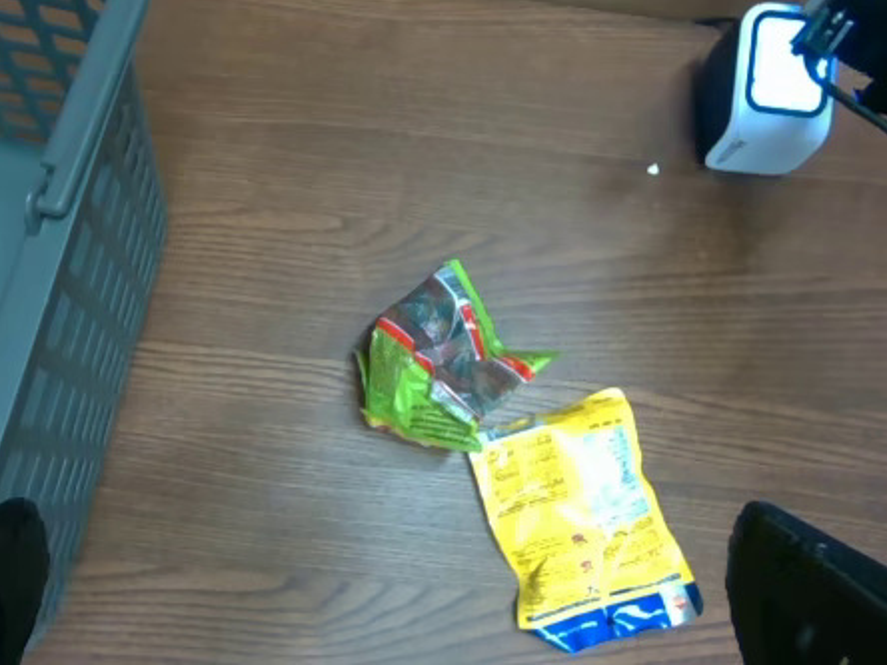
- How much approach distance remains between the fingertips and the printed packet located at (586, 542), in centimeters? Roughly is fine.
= 28
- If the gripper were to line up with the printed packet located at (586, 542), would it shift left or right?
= right
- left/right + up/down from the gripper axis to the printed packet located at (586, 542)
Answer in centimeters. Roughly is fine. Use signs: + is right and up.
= (15, -29)
